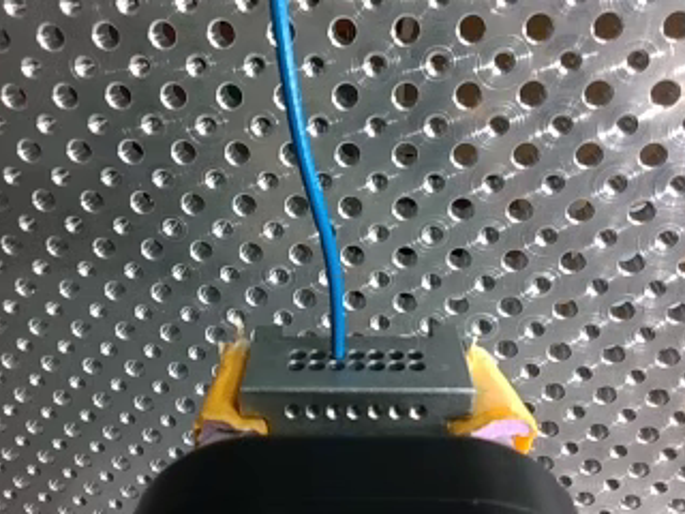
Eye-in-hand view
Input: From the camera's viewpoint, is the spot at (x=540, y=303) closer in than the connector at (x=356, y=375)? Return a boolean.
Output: false
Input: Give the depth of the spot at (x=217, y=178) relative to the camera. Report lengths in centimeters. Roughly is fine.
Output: 24 cm
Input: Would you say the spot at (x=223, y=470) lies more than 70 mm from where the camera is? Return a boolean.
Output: true
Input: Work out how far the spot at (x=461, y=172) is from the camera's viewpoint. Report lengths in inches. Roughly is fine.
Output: 9 in
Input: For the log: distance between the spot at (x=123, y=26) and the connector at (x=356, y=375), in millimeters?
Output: 156 mm
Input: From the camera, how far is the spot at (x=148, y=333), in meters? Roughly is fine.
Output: 0.28 m
